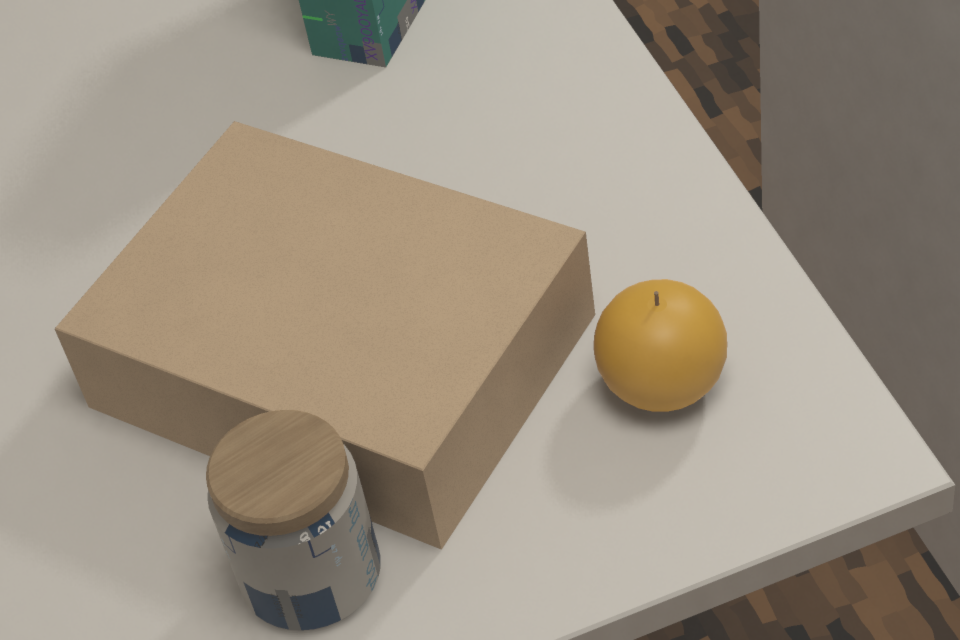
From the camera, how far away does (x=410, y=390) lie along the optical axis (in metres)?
1.085

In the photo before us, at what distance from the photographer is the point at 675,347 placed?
1.100 meters

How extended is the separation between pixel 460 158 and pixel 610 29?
0.531 ft

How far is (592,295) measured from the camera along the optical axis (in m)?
1.193

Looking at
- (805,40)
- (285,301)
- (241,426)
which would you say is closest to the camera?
(241,426)

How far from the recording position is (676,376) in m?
1.104

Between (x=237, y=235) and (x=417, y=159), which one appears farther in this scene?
(x=417, y=159)

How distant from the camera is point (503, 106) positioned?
1.347m

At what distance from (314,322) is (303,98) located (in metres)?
0.298

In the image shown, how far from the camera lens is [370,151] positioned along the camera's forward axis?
4.372ft

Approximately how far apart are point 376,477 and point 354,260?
0.147m

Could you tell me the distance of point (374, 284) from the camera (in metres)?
1.143

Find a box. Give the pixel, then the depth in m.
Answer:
(337, 318), 1.128 m

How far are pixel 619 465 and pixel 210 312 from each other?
0.259 m

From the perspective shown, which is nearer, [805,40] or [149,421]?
[149,421]

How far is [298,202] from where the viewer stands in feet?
3.925

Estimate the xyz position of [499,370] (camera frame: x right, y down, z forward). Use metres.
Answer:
(0.011, 0.029, 1.099)

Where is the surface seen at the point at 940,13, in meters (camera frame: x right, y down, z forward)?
(0.392, -0.261, 1.636)
